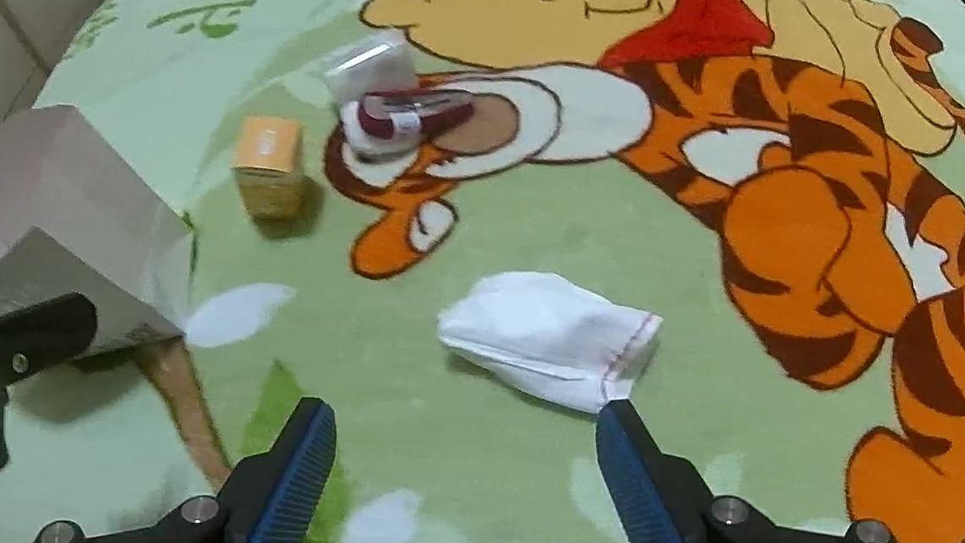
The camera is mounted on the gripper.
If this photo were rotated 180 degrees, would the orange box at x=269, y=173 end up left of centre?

no

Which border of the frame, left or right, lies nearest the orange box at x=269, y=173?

left

